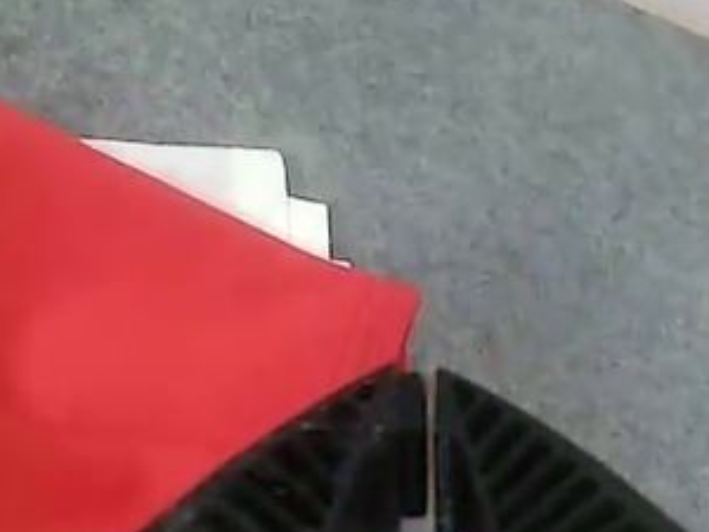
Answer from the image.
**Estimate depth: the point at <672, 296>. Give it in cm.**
50.9

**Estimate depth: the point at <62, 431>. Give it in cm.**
32.6

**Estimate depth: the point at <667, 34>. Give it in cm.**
56.8

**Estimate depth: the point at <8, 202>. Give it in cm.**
34.6

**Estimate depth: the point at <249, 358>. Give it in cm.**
35.8

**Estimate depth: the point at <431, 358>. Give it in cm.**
43.6

